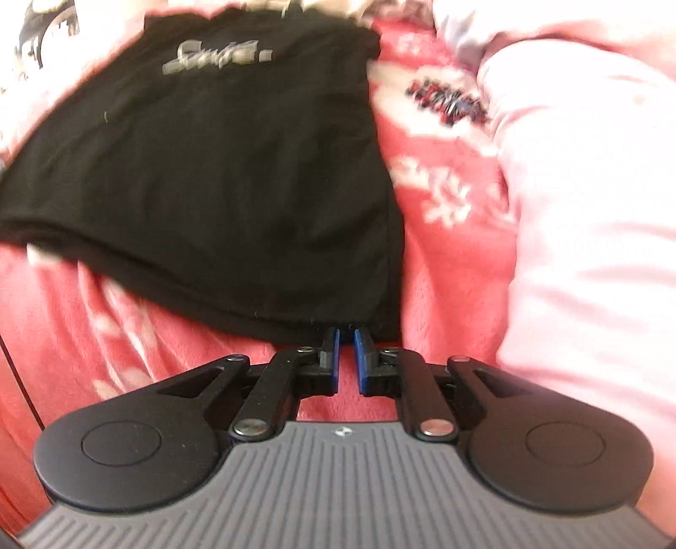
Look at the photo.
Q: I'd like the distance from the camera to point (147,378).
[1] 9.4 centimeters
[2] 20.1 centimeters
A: 2
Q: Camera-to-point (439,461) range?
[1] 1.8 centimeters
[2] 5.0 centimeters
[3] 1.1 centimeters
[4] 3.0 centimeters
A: 2
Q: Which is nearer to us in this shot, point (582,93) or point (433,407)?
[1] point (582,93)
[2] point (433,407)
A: 2
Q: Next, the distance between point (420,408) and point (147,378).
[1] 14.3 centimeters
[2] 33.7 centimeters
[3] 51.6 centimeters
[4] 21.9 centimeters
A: 4
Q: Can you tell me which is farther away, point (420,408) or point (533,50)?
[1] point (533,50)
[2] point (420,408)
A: 1
